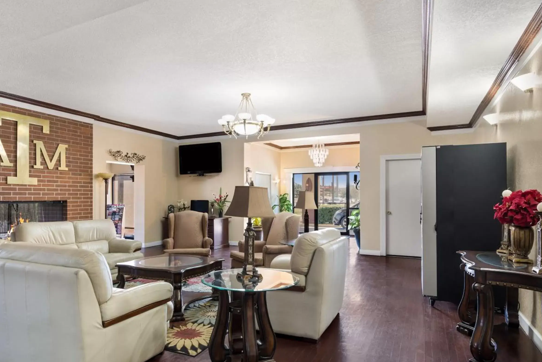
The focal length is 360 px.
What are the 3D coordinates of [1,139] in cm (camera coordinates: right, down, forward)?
(-404, -63, 517)

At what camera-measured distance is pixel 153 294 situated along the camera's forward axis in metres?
2.49

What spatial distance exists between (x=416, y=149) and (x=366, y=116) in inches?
43.0

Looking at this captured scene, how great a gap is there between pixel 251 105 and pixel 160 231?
4.07 meters

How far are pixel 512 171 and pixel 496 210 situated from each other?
116 centimetres

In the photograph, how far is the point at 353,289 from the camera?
4.71 metres

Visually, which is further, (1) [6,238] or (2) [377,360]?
(1) [6,238]

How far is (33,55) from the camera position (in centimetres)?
379

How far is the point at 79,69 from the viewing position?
4248mm

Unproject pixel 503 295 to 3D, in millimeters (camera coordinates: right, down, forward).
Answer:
(2321, 1150, 3804)

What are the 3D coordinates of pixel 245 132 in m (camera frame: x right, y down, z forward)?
(-0.41, -0.74, 5.58)

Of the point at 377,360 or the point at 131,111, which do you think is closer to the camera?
the point at 377,360

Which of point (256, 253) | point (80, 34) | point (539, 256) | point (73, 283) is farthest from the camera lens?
point (256, 253)

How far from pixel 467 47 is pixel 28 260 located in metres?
3.62

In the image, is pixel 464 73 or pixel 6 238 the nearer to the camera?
pixel 464 73

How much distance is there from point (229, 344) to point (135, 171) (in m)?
6.25

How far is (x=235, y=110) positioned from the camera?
6.37m

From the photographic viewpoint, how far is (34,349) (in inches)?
82.9

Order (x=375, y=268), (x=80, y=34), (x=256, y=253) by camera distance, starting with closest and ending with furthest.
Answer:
(x=80, y=34) < (x=256, y=253) < (x=375, y=268)

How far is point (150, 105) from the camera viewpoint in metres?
5.95

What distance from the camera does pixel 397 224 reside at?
23.5 feet

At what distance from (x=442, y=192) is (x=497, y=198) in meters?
0.49

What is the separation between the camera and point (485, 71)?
148 inches
